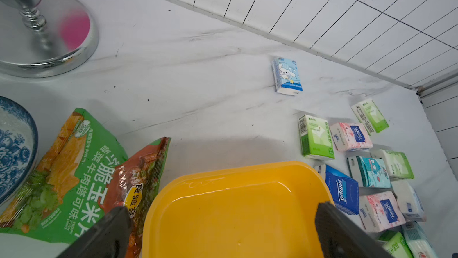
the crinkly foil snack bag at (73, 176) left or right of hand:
left
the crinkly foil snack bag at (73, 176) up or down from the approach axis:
down
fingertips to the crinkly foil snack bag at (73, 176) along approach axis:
7.9 cm
